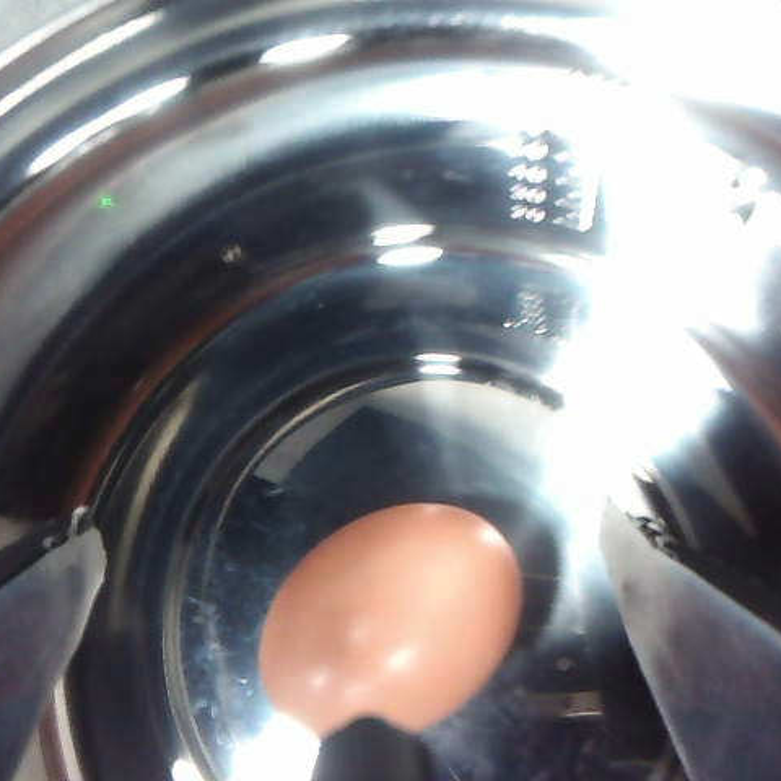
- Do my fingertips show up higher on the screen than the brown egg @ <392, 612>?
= yes
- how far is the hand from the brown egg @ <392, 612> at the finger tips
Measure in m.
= 0.017
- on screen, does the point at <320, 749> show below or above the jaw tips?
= below
